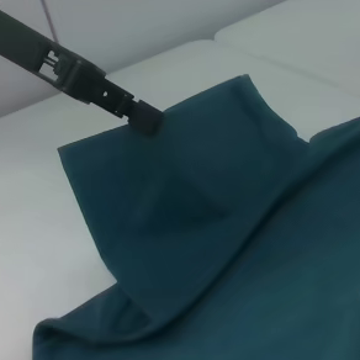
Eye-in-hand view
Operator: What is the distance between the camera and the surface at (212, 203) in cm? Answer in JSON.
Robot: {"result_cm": 52.6}
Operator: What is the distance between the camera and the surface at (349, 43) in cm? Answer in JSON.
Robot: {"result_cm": 78.6}
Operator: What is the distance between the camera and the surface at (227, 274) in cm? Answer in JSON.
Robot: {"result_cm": 49.1}
